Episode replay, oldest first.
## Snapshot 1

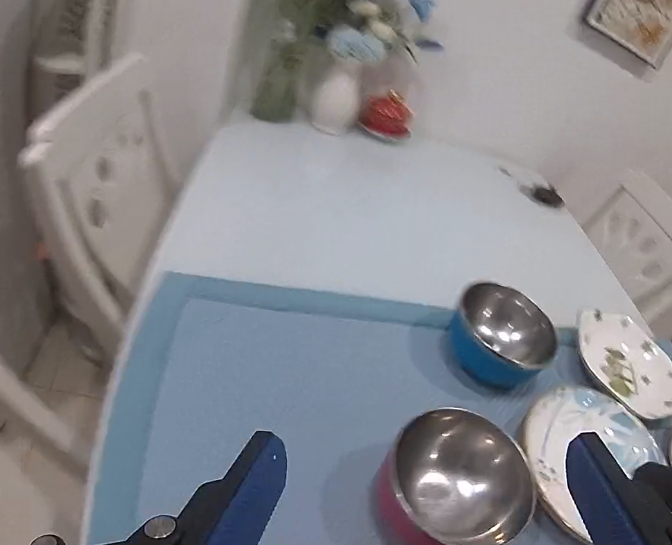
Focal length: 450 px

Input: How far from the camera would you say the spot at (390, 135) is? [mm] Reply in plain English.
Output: It's 851 mm away.
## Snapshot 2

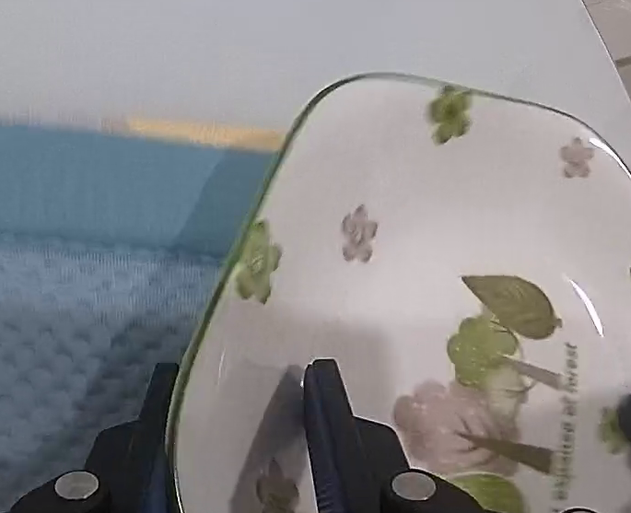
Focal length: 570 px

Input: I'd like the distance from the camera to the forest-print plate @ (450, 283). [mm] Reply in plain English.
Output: Depth: 162 mm.
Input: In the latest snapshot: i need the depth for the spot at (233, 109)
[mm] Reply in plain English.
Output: 166 mm.
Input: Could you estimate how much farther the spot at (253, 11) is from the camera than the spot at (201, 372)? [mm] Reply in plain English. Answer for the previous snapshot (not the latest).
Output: About 334 mm.
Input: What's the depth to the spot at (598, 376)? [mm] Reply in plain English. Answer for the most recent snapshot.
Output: Looks like 171 mm.
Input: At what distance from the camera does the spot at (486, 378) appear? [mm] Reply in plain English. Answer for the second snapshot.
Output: Depth: 157 mm.
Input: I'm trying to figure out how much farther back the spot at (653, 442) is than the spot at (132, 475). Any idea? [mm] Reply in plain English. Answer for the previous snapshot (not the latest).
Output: By about 87 mm.
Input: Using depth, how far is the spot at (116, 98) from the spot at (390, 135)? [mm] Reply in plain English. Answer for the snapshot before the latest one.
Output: About 539 mm, straight-line.
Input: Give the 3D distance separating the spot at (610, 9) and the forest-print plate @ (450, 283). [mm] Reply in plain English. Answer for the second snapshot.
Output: Close to 370 mm.
